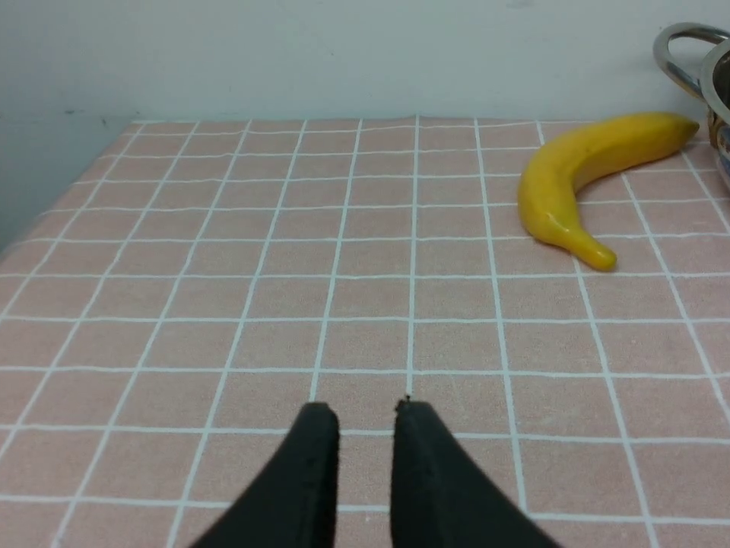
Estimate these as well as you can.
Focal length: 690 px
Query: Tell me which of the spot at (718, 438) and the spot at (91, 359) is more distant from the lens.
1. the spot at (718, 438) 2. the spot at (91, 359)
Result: 2
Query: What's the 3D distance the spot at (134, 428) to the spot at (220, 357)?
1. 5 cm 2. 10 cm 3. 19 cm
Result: 1
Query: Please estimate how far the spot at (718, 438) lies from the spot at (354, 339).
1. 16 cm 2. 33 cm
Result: 1
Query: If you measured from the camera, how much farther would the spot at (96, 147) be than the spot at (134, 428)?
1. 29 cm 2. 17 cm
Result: 1
